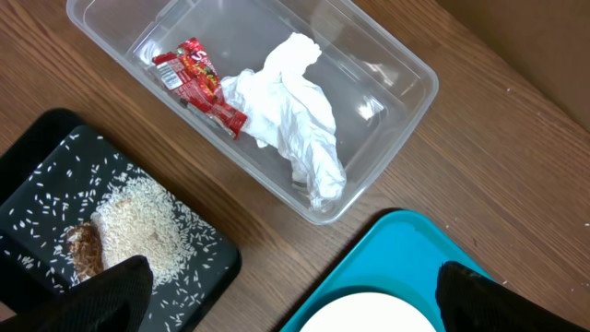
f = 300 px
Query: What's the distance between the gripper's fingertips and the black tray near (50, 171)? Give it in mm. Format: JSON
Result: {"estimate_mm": 382}
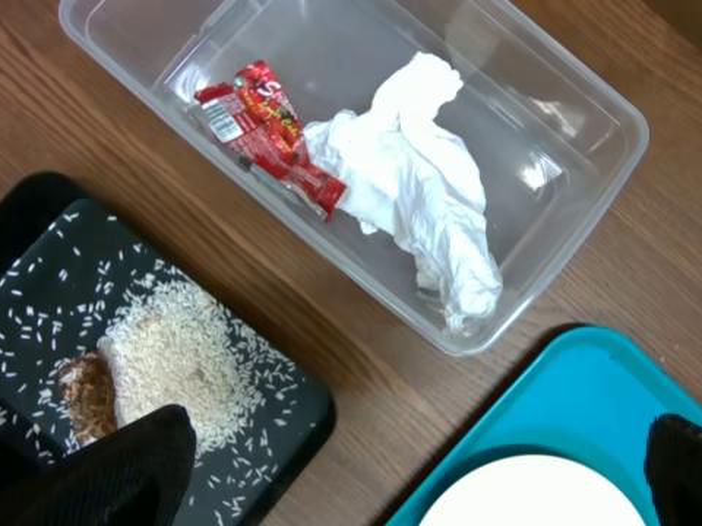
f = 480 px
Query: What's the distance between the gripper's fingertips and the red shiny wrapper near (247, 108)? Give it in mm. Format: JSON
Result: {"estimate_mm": 314}
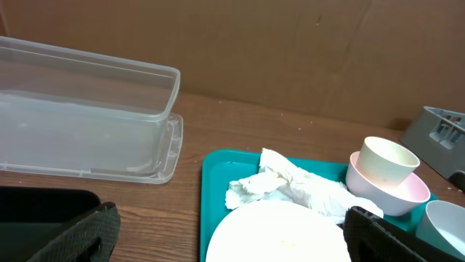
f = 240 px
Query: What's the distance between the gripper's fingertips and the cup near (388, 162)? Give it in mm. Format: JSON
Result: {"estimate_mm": 321}
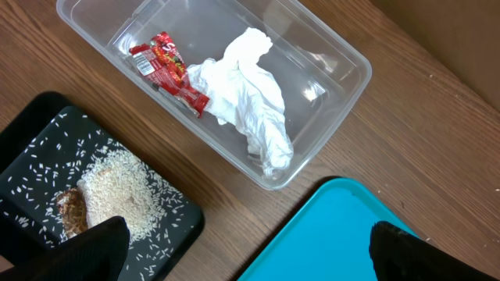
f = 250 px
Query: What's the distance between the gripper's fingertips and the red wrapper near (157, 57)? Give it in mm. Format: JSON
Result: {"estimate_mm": 322}
